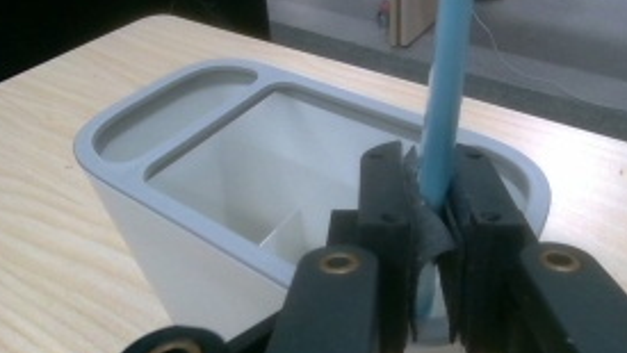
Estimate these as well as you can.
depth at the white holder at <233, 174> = 20.6 centimeters
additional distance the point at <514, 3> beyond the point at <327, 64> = 155.0 centimeters
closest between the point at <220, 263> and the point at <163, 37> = The point at <220, 263>
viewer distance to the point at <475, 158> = 9.7 centimeters
